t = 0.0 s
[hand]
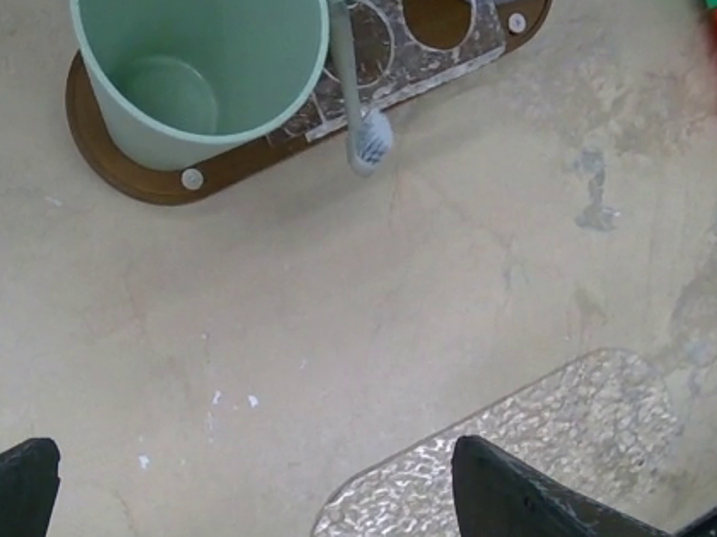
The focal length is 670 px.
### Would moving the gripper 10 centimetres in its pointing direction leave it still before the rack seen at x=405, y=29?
Yep.

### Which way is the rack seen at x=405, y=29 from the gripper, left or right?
right

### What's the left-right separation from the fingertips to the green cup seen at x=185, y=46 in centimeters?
left: 4.2

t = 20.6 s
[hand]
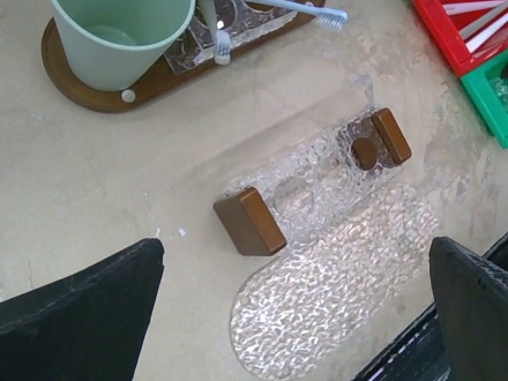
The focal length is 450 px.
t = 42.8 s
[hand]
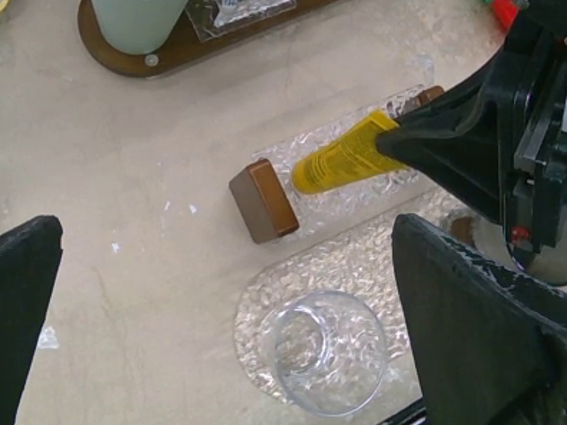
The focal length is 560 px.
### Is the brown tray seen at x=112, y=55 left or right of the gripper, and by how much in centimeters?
left: 11.2

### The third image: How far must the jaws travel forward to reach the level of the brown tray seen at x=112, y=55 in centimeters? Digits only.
28.6

